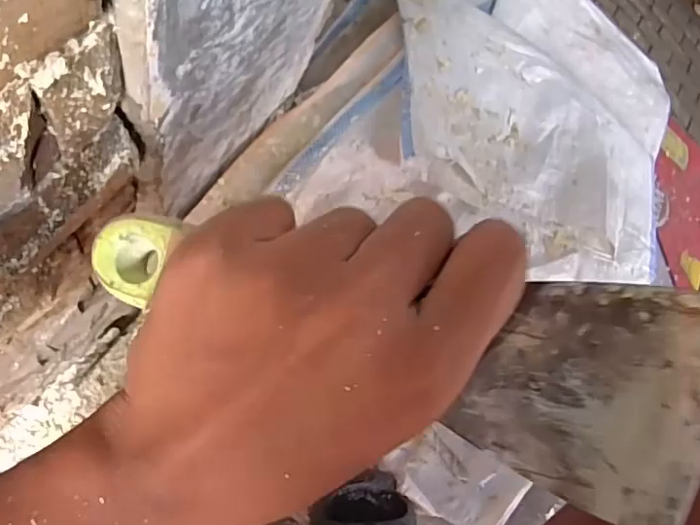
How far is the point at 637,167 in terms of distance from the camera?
759 millimetres

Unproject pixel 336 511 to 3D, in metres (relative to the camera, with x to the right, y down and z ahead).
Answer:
(-0.004, 0.248, 0.566)

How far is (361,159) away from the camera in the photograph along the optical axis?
609 millimetres

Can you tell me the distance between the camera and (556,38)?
77.4 cm

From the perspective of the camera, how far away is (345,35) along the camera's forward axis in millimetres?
666

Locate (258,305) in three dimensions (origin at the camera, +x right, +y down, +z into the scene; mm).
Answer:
(-22, 10, 145)

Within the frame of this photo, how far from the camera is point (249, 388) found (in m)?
0.148

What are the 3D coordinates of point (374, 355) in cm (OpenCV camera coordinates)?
(0.6, 2.2, 14.4)

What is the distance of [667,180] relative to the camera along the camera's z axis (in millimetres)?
832

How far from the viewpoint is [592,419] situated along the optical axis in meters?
0.160

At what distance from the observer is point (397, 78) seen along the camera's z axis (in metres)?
0.617

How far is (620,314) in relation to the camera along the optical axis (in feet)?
0.536
